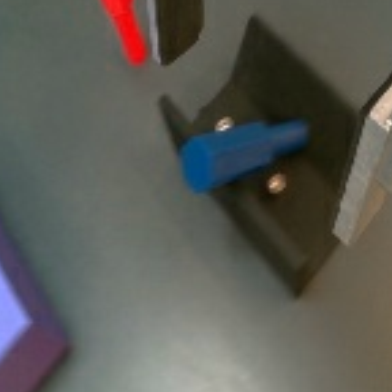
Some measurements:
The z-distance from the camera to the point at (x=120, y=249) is 0.301 m.
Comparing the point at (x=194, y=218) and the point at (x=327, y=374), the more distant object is the point at (x=194, y=218).
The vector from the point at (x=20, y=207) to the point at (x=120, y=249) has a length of 0.085 m.
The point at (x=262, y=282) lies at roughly 0.275 m from the camera.
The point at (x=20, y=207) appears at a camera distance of 0.327 m.
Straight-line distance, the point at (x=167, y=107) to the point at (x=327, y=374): 0.158 m.
